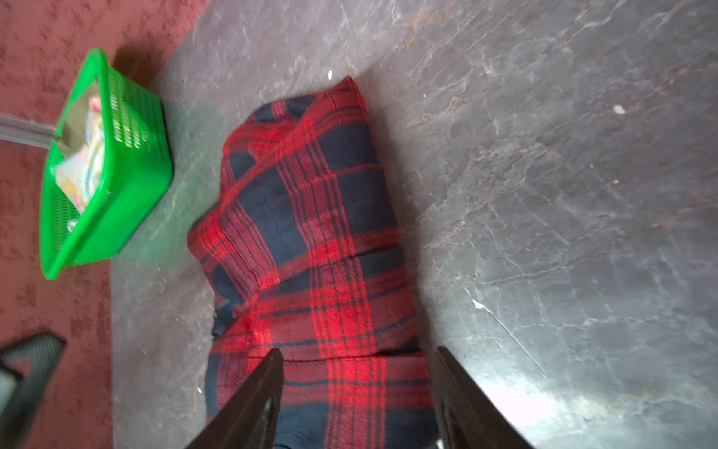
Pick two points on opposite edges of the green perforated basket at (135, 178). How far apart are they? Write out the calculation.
True span ≈ 34.0 cm
Edge pixels: (78, 264), (135, 84)
Span in pixels = √((135 − 78)² + (264 − 84)²) = 189 px
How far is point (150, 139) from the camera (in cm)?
41.7
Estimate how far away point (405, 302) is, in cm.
16.8
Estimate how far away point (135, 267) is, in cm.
50.0
